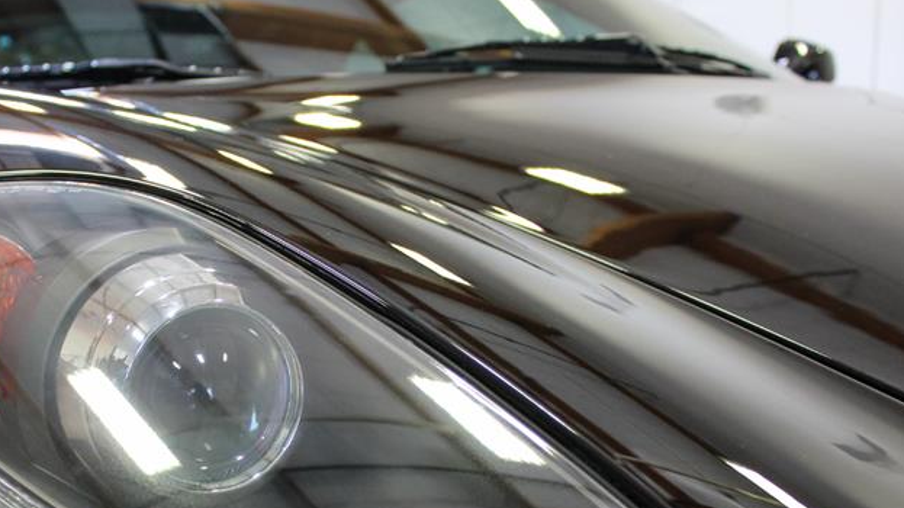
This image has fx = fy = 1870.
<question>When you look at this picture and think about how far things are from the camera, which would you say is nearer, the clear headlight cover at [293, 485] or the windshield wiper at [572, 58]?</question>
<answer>clear headlight cover</answer>
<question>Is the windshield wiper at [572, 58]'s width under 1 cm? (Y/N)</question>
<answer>N</answer>
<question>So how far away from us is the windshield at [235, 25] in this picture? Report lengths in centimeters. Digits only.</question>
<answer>217</answer>
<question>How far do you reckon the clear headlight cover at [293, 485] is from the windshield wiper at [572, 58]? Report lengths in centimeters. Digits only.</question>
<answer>120</answer>
